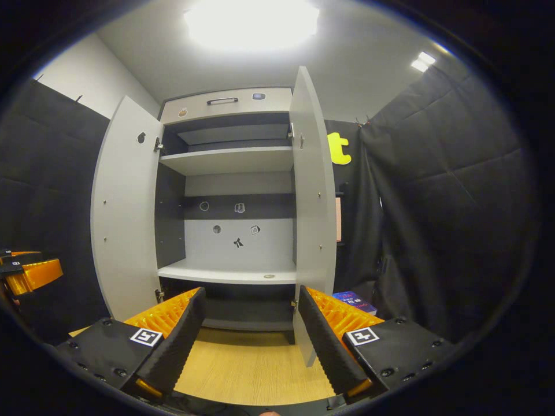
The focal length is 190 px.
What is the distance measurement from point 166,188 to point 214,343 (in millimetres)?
648

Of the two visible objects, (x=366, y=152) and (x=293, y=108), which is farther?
(x=366, y=152)

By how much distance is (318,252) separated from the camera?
287mm

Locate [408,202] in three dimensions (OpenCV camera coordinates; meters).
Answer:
(0.599, -0.032, 0.686)

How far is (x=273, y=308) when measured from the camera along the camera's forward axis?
25.70 inches

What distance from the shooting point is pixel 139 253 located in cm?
37.9

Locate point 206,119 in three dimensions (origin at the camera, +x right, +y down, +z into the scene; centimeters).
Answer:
(-21.3, -31.9, 49.1)

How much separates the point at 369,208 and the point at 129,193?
102.7 cm

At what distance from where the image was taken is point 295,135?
0.453 metres

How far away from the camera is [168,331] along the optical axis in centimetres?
6.5

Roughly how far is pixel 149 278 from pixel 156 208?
0.812 feet

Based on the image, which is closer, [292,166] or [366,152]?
[292,166]

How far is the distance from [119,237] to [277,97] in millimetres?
628

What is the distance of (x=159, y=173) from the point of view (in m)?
0.490

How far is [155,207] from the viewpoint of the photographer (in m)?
0.477

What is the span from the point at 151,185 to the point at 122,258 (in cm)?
25.9

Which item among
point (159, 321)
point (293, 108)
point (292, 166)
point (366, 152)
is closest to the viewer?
point (159, 321)

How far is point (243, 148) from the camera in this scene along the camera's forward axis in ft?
1.607

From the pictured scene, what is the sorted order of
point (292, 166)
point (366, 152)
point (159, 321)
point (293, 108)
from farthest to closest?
point (366, 152) → point (292, 166) → point (293, 108) → point (159, 321)

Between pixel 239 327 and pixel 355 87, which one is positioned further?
pixel 355 87

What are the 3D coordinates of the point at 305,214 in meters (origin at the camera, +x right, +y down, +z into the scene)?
(0.060, 0.014, 0.391)

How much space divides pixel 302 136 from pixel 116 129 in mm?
433

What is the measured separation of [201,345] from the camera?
0.424m
